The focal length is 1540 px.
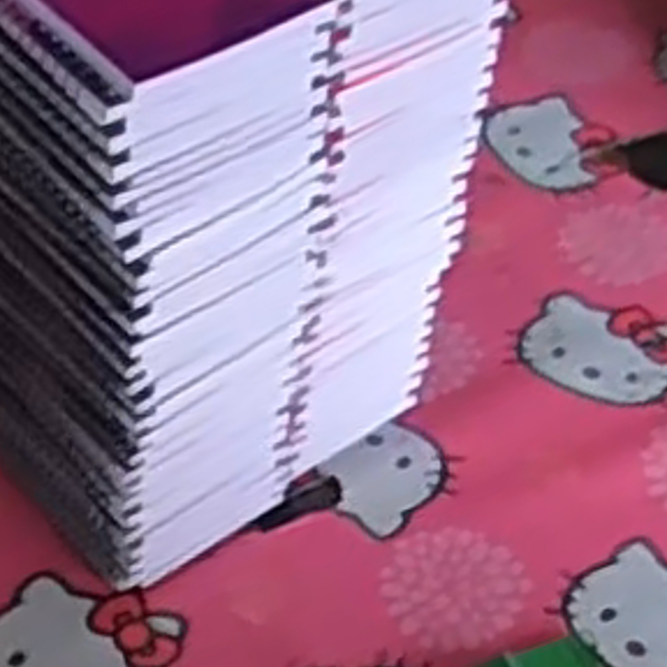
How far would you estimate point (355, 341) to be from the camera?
691 millimetres

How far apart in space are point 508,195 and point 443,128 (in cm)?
27.7

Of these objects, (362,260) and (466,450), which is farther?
(466,450)

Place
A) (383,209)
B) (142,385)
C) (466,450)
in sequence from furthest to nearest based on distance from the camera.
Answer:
1. (466,450)
2. (383,209)
3. (142,385)

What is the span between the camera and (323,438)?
0.722m

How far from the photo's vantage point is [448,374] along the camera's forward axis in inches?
31.14

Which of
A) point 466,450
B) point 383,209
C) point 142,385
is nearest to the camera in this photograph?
point 142,385

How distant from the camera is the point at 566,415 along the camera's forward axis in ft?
2.560

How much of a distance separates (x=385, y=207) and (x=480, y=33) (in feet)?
0.260

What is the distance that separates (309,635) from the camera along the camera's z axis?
26.57 inches

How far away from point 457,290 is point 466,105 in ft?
0.730

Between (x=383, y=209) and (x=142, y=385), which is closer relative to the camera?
(x=142, y=385)

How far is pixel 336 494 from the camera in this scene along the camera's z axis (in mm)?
733

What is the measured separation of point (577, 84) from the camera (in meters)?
0.992

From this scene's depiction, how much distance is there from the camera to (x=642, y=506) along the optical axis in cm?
74.3

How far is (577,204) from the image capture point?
0.890 meters

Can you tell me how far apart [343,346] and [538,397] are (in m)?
0.146

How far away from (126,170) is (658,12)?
2.161ft

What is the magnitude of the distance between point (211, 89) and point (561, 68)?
0.553 metres

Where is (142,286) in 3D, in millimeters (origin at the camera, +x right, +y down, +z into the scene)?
(-65, -16, 527)

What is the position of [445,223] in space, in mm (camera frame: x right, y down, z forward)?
(49, -48, 686)

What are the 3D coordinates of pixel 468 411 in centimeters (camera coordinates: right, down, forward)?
(6.8, 3.9, 77.6)
